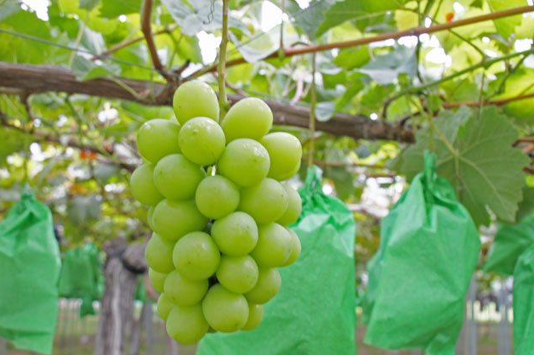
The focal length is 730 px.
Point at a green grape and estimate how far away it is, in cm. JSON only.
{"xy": [177, 219], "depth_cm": 55.8}
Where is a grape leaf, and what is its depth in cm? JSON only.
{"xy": [473, 160], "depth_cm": 91.1}
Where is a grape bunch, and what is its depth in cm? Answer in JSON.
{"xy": [215, 212], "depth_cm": 54.3}
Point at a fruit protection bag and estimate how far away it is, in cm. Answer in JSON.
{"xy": [301, 312], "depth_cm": 75.0}
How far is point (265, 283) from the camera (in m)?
0.58
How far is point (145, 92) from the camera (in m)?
0.98
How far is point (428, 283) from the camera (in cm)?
77.1
